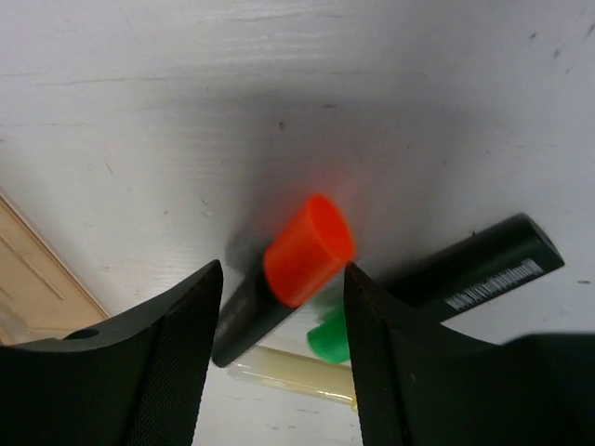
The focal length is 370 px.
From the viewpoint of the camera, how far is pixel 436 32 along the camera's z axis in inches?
3.34

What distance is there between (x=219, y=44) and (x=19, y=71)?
63mm

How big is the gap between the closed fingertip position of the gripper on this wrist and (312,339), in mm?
43

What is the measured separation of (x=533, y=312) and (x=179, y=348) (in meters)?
0.140

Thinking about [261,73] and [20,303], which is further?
[20,303]

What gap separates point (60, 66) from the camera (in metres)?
0.103

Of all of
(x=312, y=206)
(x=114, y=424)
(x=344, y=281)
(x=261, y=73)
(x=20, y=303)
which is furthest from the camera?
(x=20, y=303)

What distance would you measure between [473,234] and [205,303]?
0.312 feet

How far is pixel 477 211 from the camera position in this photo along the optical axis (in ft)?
0.388

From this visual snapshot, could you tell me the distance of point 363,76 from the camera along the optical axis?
94 mm

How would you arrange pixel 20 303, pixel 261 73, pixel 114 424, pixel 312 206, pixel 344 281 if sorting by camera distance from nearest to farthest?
pixel 114 424, pixel 261 73, pixel 312 206, pixel 344 281, pixel 20 303

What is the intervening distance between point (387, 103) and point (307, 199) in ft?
0.136

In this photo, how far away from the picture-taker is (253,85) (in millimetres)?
99

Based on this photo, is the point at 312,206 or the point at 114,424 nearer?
the point at 114,424

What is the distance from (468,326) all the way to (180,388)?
0.126m

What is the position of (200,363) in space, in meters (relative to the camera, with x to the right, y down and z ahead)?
(-0.031, 0.044, 0.117)

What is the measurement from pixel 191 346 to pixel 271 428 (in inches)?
8.94

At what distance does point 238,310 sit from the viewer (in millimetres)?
145

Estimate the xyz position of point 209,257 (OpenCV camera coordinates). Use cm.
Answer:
(-3.7, 1.2, 15.3)

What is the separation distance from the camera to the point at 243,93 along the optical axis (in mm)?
101

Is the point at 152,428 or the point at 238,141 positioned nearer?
the point at 152,428

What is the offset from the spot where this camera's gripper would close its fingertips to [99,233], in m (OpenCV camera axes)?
(-0.077, -0.014, 0.003)

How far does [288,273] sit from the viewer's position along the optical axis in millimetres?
122

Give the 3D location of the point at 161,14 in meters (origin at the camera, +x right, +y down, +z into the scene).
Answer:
(-0.034, -0.053, 0.090)

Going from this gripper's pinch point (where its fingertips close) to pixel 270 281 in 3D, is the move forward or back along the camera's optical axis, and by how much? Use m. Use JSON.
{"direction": "back", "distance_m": 0.023}

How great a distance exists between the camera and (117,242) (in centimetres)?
15.5

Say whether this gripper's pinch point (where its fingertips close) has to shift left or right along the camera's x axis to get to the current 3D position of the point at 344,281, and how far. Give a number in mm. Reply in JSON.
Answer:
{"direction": "right", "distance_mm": 26}
